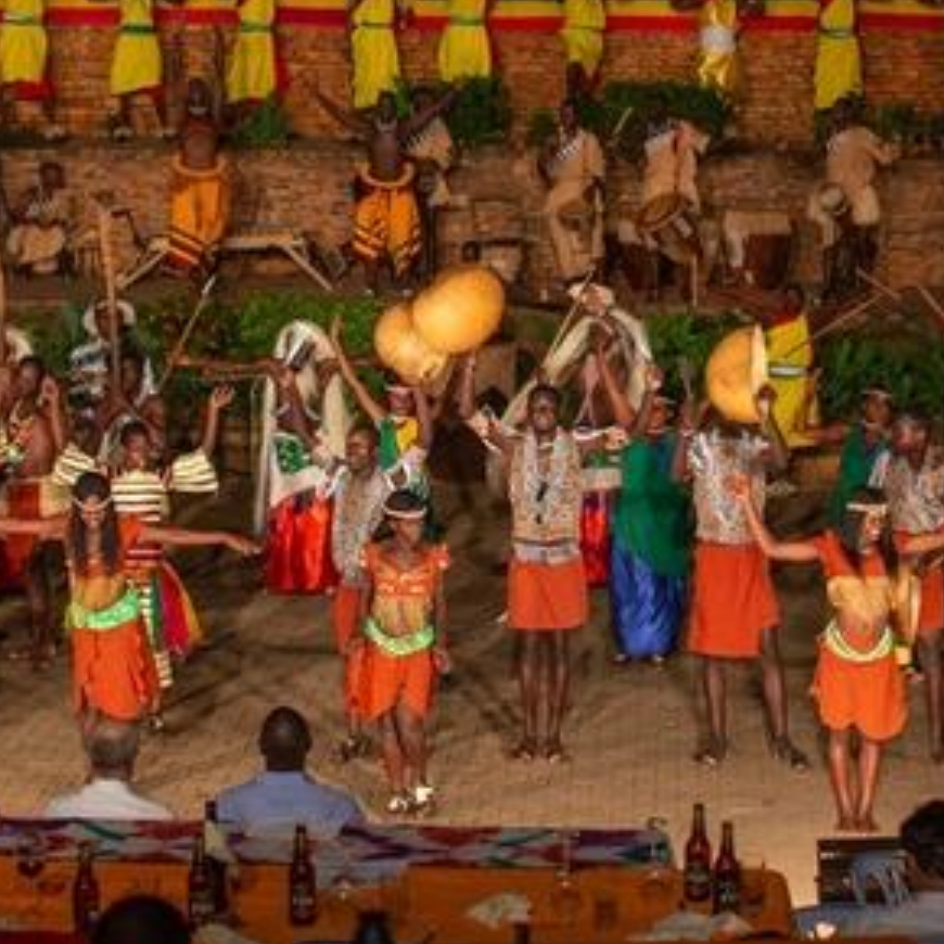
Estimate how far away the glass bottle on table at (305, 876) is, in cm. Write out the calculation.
Edge pixels: (300, 826), (305, 927)
Physical size ≈ 27.0 cm
Apparent size = √((305 - 300)² + (927 - 826)²) = 101 px
Focal length ≈ 3370 px
Distance from the camera = focal length · physical size / apparent size = 3370 · 27.0 / 101 = 900.9 cm
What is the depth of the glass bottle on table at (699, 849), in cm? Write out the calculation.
Edge pixels: (697, 802), (697, 908)
Physical size ≈ 29.6 cm
Apparent size = 908 - 802 = 106 px
Distance from the camera = focal length · physical size / apparent size = 3370 · 29.6 / 106 = 941.1 cm
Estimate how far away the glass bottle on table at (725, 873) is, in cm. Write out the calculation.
Edge pixels: (727, 821), (727, 913)
Physical size ≈ 25.7 cm
Apparent size = 913 - 821 = 92 px
Distance from the camera = focal length · physical size / apparent size = 3370 · 25.7 / 92 = 941.4 cm
